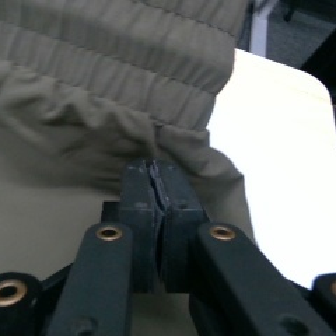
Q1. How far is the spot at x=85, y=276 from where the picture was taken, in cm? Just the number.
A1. 5.7

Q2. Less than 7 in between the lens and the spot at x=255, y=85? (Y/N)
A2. N

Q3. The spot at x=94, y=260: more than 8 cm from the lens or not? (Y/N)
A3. N

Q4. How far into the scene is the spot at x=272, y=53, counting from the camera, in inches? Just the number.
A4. 55.9

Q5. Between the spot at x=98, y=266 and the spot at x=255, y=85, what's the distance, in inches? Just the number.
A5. 8.8

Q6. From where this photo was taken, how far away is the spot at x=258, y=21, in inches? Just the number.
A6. 57.9

